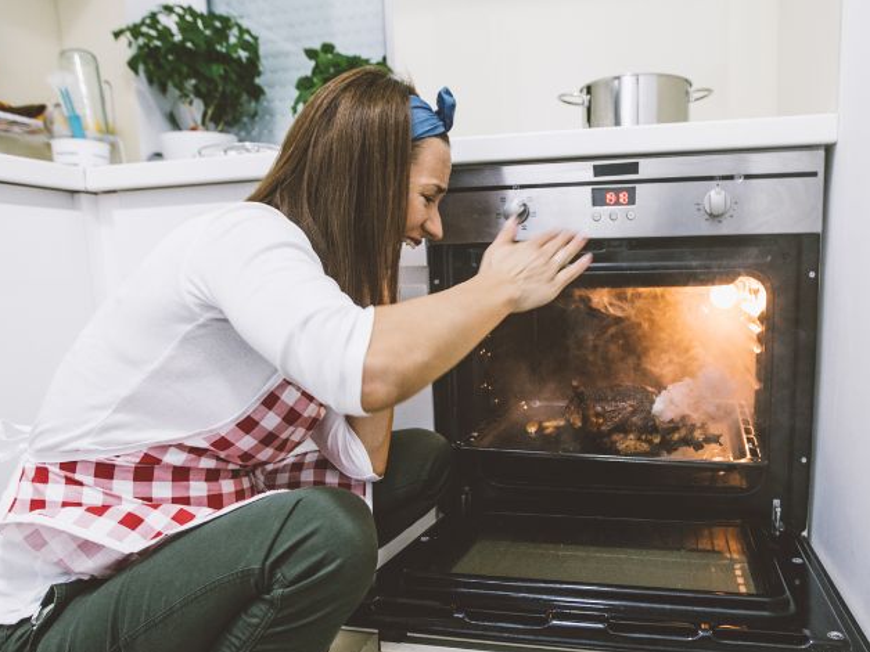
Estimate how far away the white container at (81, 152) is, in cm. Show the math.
Endpoints: (51, 150), (111, 154)
Actual size ≈ 13.4 cm
Apparent size = sqrt((111 - 51)^2 + (154 - 150)^2) = 60 px
Focal length ≈ 710 px
Distance = focal length * actual size / apparent size = 710 * 13.4 / 60 = 158.6 cm
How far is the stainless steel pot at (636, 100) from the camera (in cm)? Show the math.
Endpoints: (560, 102), (714, 91)
Actual size ≈ 27.0 cm
Apparent size = sqrt((714 - 560)^2 + (102 - 91)^2) = 154 px
Distance = focal length * actual size / apparent size = 710 * 27.0 / 154 = 124.5 cm
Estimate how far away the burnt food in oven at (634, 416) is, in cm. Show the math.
Endpoints: (572, 434), (720, 435)
Actual size ≈ 26.2 cm
Apparent size = sqrt((720 - 572)^2 + (435 - 434)^2) = 148 px
Distance = focal length * actual size / apparent size = 710 * 26.2 / 148 = 125.7 cm
